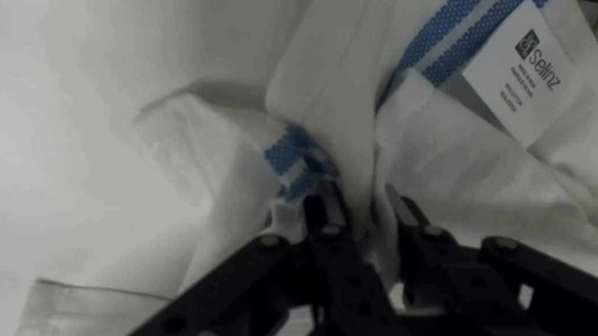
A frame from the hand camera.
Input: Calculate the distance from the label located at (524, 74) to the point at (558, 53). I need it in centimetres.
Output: 1.6 cm.
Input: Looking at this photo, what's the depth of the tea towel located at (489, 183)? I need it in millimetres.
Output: 192 mm.
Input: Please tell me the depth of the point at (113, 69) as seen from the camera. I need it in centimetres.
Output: 15.6 cm.
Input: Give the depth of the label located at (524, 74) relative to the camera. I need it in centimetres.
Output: 18.1 cm.
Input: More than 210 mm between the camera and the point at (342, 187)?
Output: No.
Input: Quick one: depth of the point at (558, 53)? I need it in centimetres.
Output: 18.0 cm.
